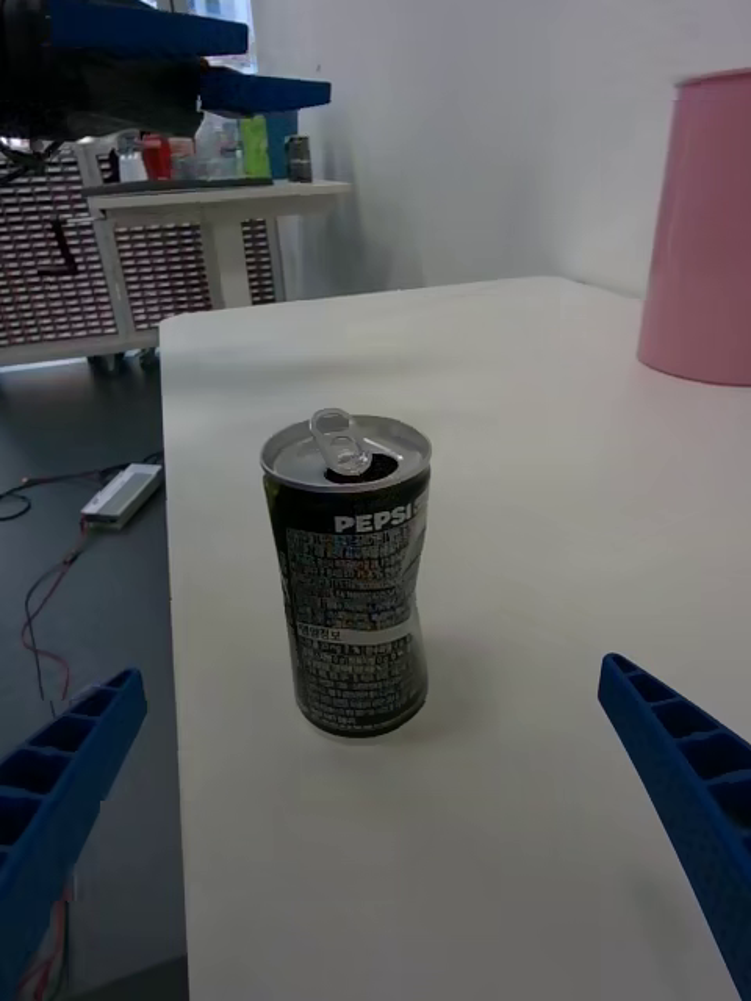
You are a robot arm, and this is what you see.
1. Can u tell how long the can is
about 11.2 cm
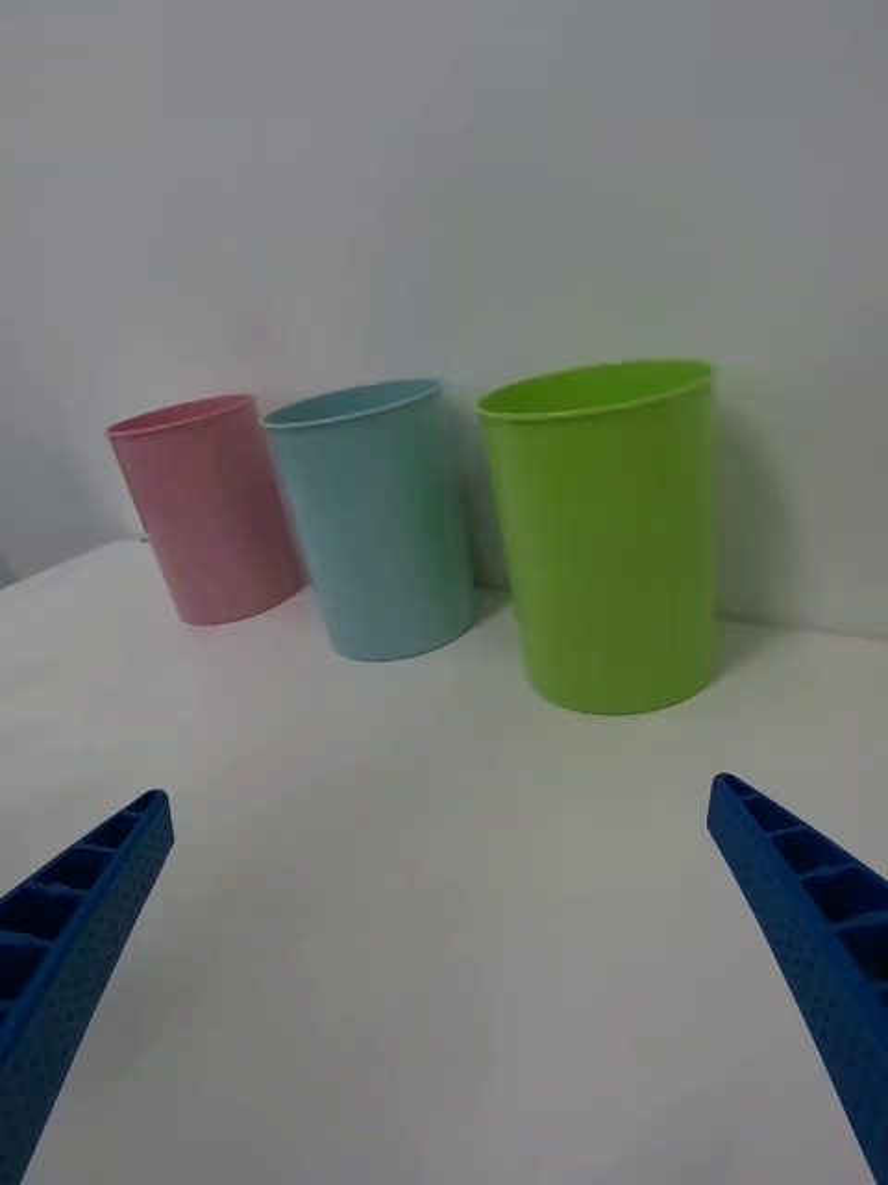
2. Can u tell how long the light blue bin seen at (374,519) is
about 26.9 cm
